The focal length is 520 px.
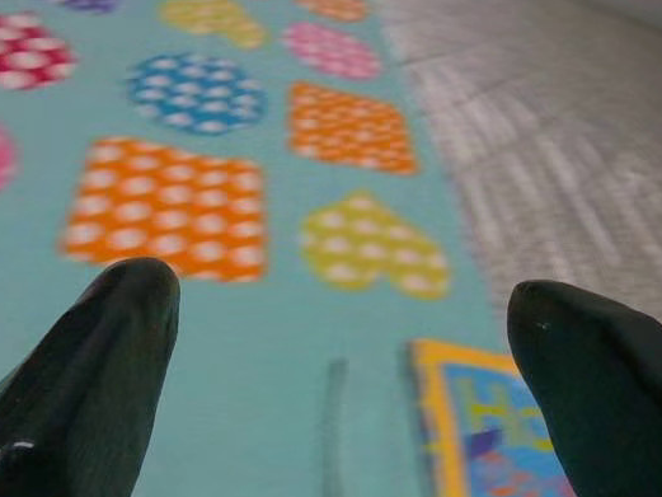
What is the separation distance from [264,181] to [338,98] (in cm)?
19.8

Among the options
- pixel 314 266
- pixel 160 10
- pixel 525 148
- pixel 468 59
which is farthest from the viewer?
pixel 468 59

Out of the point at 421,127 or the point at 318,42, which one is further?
the point at 318,42

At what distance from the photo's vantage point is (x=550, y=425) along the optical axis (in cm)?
8.8

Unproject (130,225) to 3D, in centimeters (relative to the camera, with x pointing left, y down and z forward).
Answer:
(14.4, -1.6, 36.5)

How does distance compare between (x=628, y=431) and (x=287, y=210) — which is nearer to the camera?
(x=628, y=431)

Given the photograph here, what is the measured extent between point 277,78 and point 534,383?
0.545 m

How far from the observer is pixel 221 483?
260mm

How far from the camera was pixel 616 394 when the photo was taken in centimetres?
7.0

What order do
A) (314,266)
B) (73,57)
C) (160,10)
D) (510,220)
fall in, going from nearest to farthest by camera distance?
(314,266)
(73,57)
(510,220)
(160,10)

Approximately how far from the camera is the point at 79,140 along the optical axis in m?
0.409

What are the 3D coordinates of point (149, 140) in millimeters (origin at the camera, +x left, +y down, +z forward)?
(155, -92, 438)

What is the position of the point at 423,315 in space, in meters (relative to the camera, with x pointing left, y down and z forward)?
(-0.072, 0.053, 0.399)

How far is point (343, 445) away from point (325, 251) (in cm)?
16.5

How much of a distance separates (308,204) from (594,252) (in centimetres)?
31.7

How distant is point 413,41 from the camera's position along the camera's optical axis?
0.803m

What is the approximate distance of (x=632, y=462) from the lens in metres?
0.067

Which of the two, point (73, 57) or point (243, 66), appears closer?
point (73, 57)

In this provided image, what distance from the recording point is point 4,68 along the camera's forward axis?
0.439m

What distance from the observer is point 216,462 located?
0.268 metres

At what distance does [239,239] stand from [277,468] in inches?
6.99

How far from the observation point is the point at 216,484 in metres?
0.259
